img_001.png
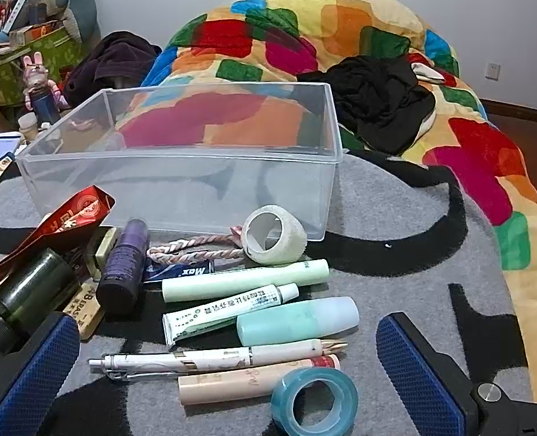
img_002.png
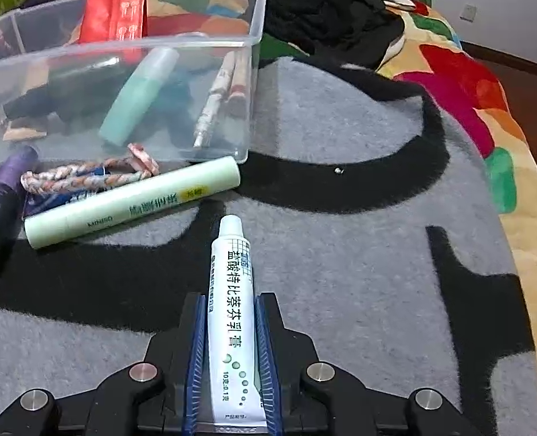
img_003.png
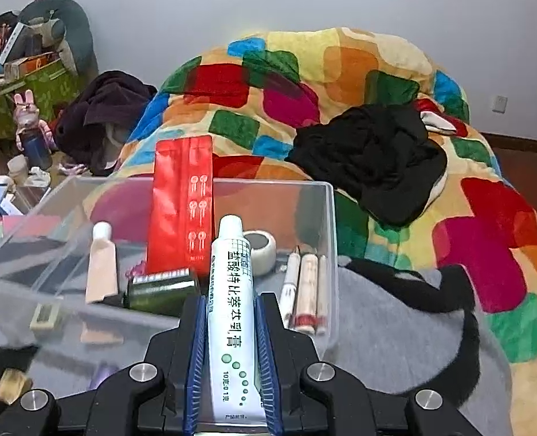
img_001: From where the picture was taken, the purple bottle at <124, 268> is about 20.4 cm away.
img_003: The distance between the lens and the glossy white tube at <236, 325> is 10.7 cm.
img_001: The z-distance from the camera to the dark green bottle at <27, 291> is 17.4 cm.
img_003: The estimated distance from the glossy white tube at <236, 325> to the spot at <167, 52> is 182.2 cm.
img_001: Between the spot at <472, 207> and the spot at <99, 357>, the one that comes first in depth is the spot at <99, 357>.
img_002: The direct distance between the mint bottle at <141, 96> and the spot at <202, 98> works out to 3.0 cm.
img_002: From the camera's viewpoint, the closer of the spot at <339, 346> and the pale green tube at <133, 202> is the spot at <339, 346>.
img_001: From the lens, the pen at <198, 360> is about 17.3 cm away.
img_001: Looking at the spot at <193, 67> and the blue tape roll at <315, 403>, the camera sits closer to the blue tape roll at <315, 403>.
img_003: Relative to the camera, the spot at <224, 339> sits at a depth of 10.3 cm.
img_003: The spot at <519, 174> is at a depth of 148.3 cm.
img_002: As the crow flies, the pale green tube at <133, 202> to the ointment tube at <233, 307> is 7.3 cm.
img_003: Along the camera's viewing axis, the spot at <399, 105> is 77.4 cm out.
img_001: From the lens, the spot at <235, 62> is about 77.1 cm away.
